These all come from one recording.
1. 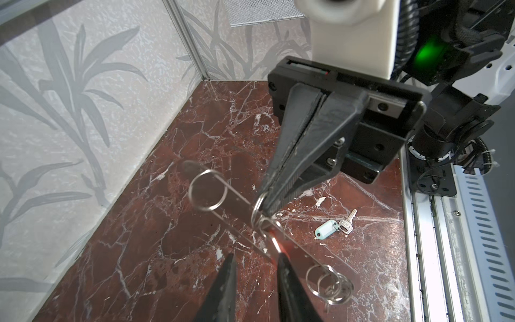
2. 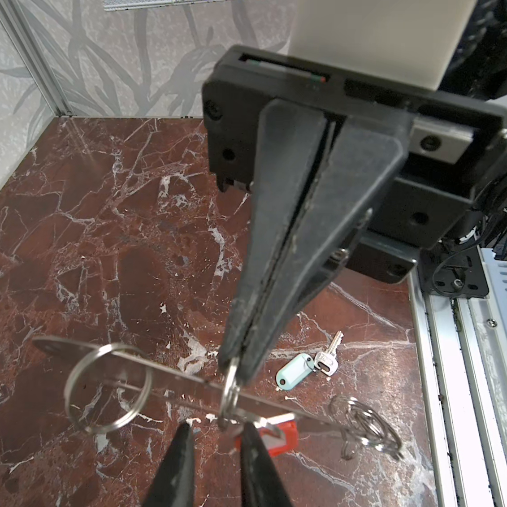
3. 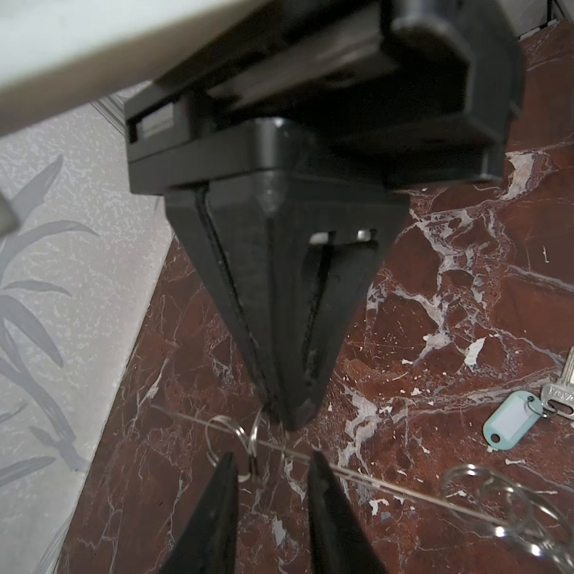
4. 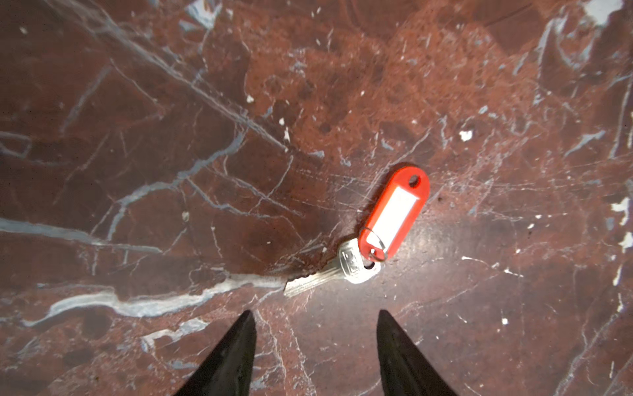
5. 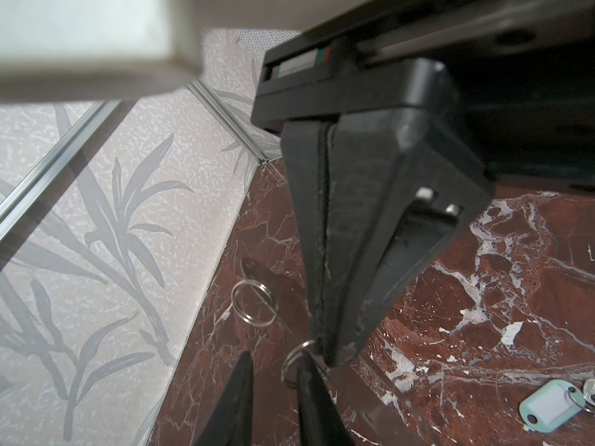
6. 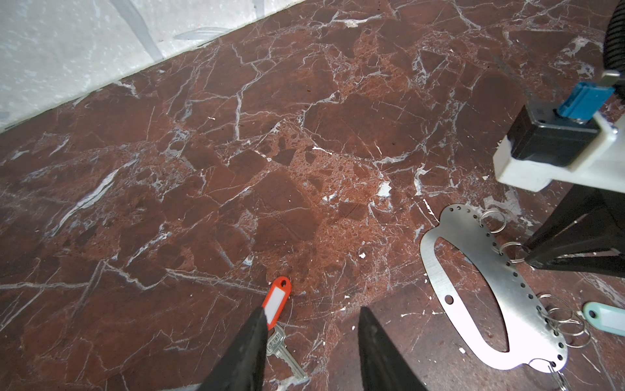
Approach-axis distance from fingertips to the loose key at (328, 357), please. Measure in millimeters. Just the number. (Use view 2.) 206
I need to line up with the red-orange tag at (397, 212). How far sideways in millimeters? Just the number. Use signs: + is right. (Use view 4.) +42
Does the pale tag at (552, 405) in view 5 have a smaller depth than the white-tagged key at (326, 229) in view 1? Yes.
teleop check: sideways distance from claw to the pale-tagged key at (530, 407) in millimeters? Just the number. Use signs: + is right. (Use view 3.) +201
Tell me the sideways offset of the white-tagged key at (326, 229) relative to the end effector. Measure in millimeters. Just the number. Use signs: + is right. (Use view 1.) +143
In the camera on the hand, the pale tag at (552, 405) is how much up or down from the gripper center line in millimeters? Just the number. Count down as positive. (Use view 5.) +139
